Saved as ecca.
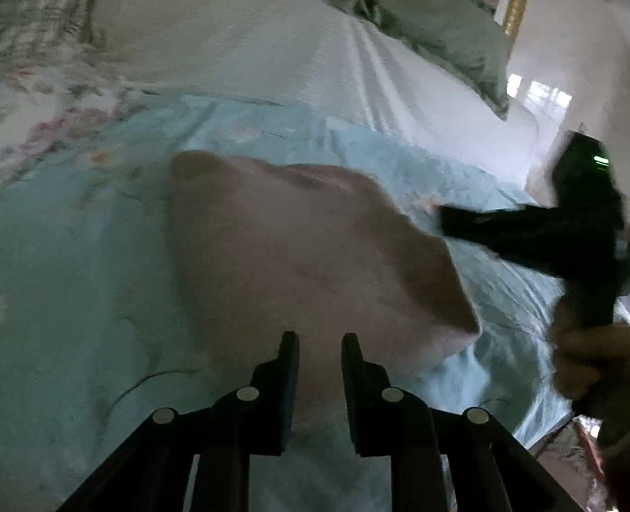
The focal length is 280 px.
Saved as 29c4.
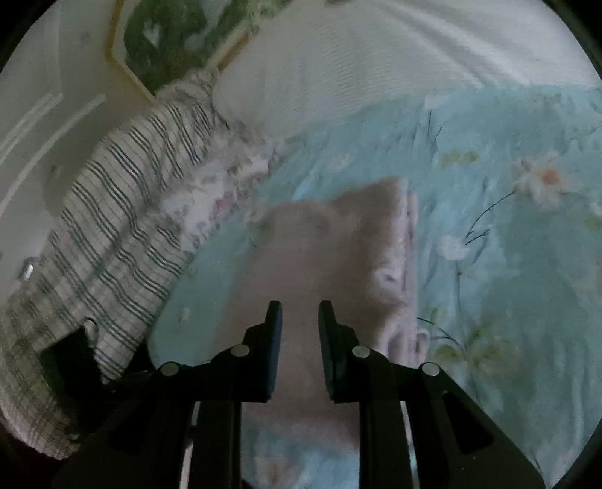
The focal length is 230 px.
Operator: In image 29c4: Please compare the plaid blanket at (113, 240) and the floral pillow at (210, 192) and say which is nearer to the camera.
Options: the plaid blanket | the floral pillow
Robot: the plaid blanket
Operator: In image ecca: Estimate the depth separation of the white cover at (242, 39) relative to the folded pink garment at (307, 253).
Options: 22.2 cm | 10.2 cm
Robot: 22.2 cm
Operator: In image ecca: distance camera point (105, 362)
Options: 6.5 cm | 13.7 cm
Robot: 13.7 cm
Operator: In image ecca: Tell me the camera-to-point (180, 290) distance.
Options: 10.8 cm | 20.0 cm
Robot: 20.0 cm
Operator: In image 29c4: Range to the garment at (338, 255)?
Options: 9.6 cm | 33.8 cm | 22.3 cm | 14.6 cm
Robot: 22.3 cm
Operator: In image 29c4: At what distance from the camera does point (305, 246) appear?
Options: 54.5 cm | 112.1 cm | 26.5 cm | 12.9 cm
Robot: 26.5 cm
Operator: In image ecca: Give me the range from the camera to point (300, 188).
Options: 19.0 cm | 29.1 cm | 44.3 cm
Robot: 29.1 cm
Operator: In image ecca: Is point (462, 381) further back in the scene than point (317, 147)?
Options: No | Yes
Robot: No
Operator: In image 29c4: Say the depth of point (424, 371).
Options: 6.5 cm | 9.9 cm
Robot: 6.5 cm
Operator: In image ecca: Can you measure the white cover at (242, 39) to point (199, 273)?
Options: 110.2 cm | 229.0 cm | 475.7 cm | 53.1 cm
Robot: 53.1 cm
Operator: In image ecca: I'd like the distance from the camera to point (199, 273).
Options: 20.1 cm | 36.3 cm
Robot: 20.1 cm
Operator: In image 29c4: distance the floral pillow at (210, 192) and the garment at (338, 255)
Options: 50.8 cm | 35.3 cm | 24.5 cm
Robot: 50.8 cm
